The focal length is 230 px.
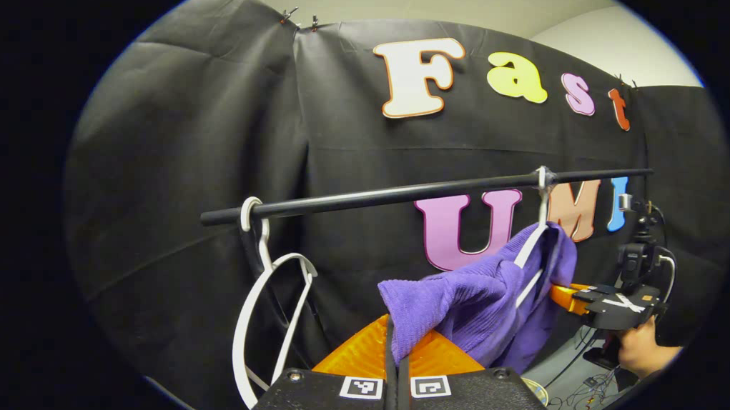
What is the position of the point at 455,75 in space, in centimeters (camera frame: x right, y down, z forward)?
(24.4, -43.3, 52.7)

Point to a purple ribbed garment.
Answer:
(482, 300)

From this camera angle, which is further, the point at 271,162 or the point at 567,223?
the point at 567,223

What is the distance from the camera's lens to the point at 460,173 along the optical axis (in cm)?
56.4

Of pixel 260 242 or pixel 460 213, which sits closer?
pixel 260 242

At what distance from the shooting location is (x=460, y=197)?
57.5cm

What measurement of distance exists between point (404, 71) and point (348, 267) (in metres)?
0.64

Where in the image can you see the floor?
(572, 392)

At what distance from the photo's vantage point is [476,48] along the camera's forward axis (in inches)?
20.11

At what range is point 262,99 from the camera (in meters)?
0.43

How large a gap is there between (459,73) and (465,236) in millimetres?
550

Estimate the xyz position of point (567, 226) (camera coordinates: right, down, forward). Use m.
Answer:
(0.663, 0.078, 0.534)

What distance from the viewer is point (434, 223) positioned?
59.7 centimetres

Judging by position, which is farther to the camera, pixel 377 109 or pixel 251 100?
pixel 377 109

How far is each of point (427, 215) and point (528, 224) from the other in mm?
321

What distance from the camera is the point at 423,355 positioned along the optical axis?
8.4cm

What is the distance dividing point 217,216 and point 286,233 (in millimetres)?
309

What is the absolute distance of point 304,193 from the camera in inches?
22.44

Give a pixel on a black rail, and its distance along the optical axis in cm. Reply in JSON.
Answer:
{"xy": [404, 193], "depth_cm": 22.0}

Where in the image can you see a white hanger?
(529, 246)

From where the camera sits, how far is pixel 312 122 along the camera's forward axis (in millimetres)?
561
